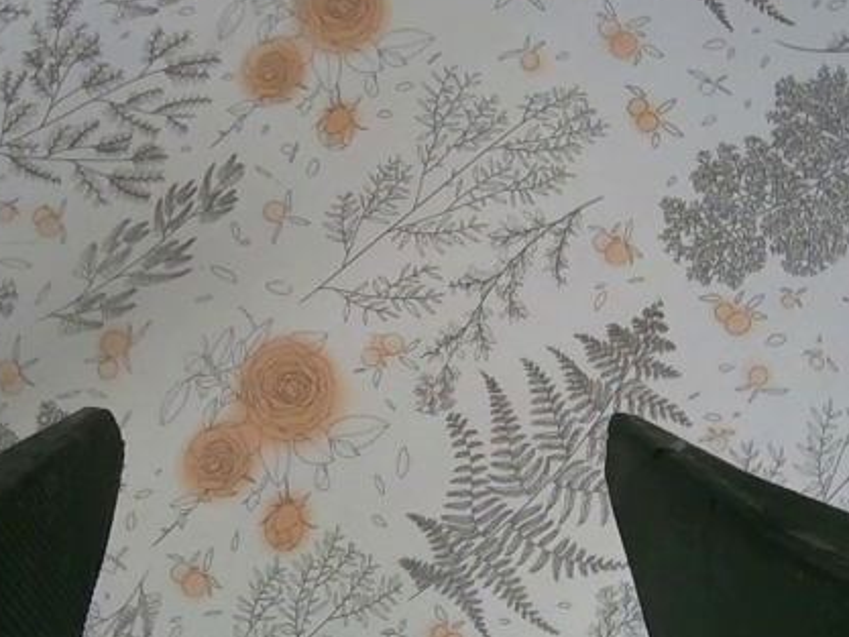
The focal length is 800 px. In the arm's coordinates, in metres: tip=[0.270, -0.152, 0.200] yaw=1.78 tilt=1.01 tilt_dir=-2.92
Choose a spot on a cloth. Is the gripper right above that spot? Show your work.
Cloth: at (381, 143)
Going straight down, the gripper lands at: (369, 434)
Offset right in the picture ≈ 0.006 m
Offset up in the picture ≈ 0.128 m
Picture right, in the arm's axes = (cos(yaw), sin(yaw)) = (cos(1.78), sin(1.78)) = (-0.208, 0.978)
Picture up, in the arm's axes = (-sin(yaw), cos(yaw)) = (-0.978, -0.208)
Move = offset right × picture right + offset up × picture up = 0.006 × (-0.208, 0.978) + 0.128 × (-0.978, -0.208) = (-0.126, -0.021) m
Target = tip + move = (0.270, -0.152) + (-0.126, -0.021) = (0.144, -0.173) m
Distance to move = √((-0.126)² + (-0.021)²) = 0.128 m
Lined up (within 0.02 m)? 0.128 ≥ 0.02, so no
